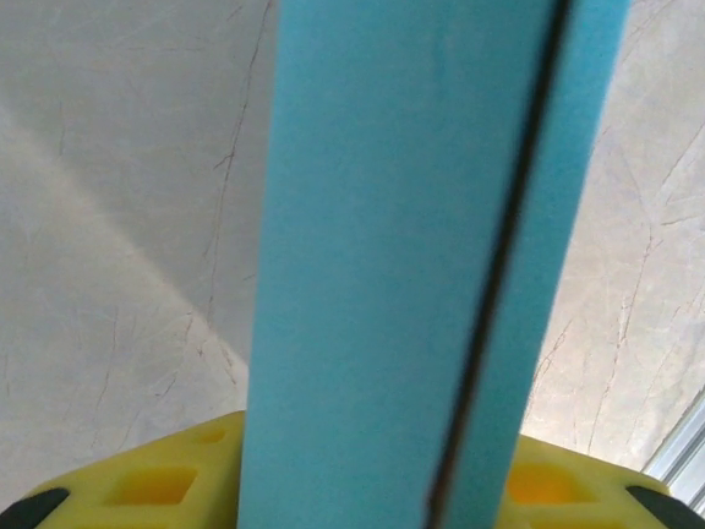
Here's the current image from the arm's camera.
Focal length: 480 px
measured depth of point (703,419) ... 251 mm
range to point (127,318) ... 175 mm
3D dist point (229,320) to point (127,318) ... 37 mm
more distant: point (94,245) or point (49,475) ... Point (49,475)
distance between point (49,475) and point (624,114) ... 269 mm
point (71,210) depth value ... 158 mm
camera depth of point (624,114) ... 188 mm
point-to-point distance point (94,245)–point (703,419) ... 297 mm
